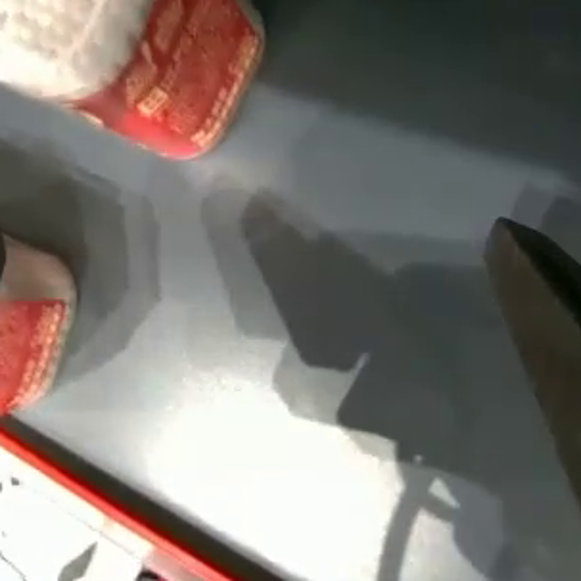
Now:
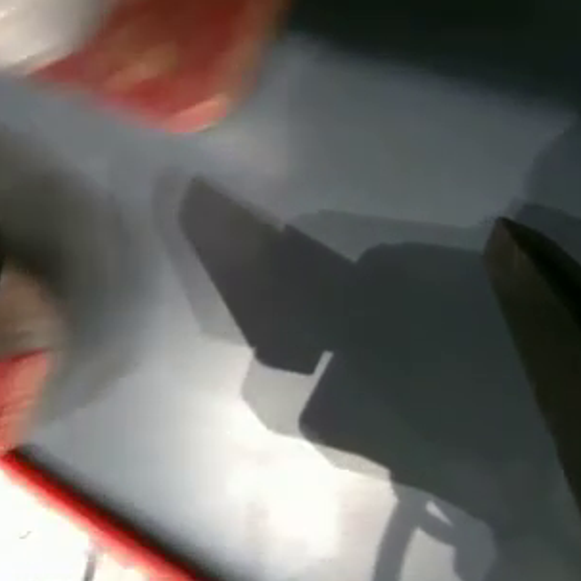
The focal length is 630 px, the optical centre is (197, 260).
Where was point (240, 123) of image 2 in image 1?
[225, 151]
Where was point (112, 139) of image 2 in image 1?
[117, 162]
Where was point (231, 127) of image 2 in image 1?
[217, 154]
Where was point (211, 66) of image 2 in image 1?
[205, 103]
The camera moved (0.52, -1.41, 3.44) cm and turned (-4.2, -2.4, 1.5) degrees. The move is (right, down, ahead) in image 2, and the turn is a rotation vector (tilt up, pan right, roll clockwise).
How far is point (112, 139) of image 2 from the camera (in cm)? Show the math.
In image 1: (117, 162)
Lens distortion: small
Corrected for the turn = (117, 162) rotated by (4.2, 2.4, -1.5) degrees = (140, 116)
Parallax in x = 140 − 112 = 28 px
Pixels from centre = 140 − 197 = -57 px
Depth = (focal length × move right − pixels from centre × move ahead) / parallax = (630 × 0.52 − (-57) × 3.44) / 28 = (327.6 − (-196.08)) / 28 = 523.68 / 28 = 18.7 cm
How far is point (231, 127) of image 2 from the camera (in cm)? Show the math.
In image 1: (217, 154)
Lens distortion: small
Corrected for the turn = (217, 154) rotated by (4.2, 2.4, -1.5) degrees = (241, 105)
Parallax in y = 105 − 127 = -22 px
Pixels from centre = 105 − 260 = -155 px
Depth = (focal length × move down − pixels from centre × move ahead) / parallax = (630 × (-1.41) − (-155) × 3.44) / (-22) = (-888.3 − (-533.2)) / (-22) = -355.1 / (-22) = 16.1 cm
